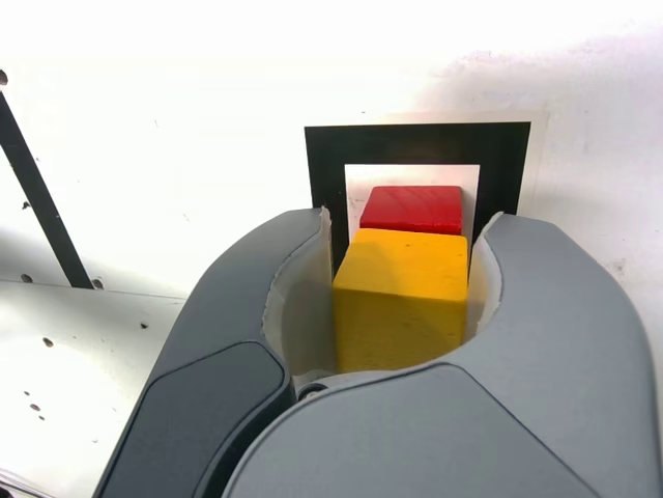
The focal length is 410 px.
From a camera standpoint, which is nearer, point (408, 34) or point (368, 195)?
point (408, 34)

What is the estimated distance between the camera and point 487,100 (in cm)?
16.5

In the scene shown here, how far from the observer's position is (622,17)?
141 mm

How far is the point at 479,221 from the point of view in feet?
0.628

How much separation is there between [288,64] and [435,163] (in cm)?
7.8

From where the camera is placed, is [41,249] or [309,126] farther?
[41,249]

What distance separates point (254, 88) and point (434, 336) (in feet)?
0.448

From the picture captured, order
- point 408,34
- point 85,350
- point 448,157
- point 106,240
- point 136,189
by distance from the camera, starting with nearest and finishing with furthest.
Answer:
point 408,34 → point 448,157 → point 136,189 → point 106,240 → point 85,350

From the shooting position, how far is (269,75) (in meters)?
0.180

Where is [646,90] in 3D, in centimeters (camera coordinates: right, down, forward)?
(11.9, -5.9, 15.0)

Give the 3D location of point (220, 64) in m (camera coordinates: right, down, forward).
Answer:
(-0.049, -0.084, 0.184)

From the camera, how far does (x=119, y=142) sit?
217 millimetres

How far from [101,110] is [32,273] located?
155 mm

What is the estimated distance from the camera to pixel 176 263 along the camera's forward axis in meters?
0.252

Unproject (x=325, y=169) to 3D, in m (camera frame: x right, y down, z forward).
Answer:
(-0.001, -0.039, 0.197)

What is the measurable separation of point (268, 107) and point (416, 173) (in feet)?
0.248

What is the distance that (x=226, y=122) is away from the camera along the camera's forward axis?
0.646ft

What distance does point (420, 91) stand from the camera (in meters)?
0.169

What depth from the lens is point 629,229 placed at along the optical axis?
0.177 metres

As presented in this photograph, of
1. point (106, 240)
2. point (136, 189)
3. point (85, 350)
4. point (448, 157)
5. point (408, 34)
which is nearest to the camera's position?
point (408, 34)

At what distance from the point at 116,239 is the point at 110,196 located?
30mm

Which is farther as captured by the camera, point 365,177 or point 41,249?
point 41,249
